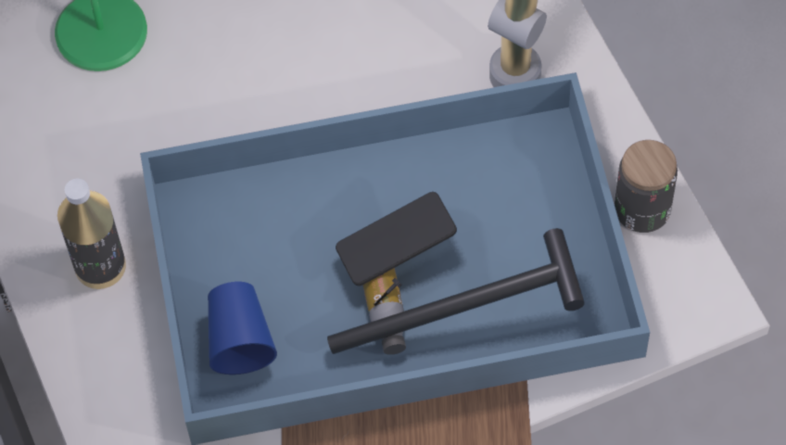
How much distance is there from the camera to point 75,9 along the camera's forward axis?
3.163 meters

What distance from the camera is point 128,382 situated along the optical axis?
114.30 inches

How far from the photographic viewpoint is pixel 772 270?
13.102 feet

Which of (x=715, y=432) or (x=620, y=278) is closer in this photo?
(x=620, y=278)

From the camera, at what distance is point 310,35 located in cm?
315.3

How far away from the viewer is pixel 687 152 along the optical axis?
4114 mm

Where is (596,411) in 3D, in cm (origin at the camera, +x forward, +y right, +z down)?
(387.2, 35.4, 32.8)

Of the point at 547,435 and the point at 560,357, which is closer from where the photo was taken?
the point at 560,357

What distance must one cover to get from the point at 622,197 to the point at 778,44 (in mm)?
1393

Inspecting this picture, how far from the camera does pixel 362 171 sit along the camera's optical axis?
3.041 meters

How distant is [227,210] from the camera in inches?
118.80

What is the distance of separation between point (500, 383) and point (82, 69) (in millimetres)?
760

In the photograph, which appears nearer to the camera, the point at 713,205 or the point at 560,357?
the point at 560,357

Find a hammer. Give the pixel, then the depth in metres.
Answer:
(475,298), 2.853 metres

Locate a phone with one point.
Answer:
(396, 238)

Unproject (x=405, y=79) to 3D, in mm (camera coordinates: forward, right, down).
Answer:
(3114, 18, -200)

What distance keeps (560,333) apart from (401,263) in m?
0.227

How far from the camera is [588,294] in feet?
9.655

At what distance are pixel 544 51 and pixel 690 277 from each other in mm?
402
